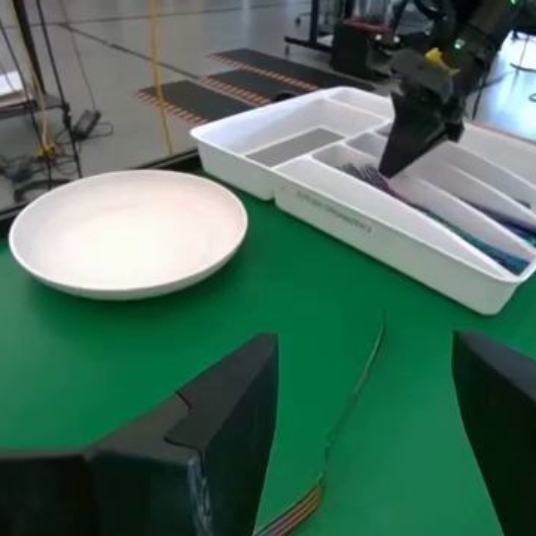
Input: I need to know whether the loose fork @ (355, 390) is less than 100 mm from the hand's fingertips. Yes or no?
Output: no
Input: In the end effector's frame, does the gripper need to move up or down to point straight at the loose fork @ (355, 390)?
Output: down
